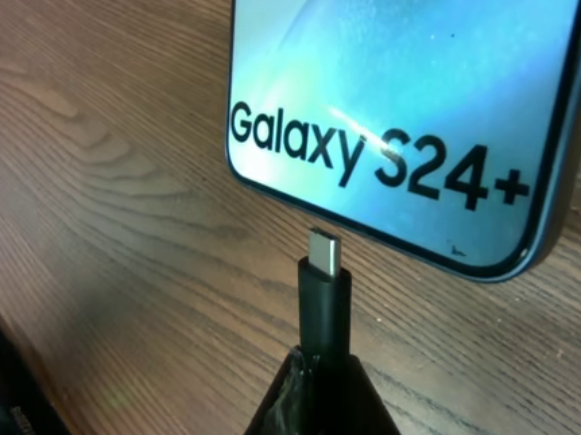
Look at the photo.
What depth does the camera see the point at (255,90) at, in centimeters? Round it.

about 9cm

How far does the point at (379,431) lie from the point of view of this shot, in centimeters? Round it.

about 6cm

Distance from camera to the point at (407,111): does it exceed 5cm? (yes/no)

yes

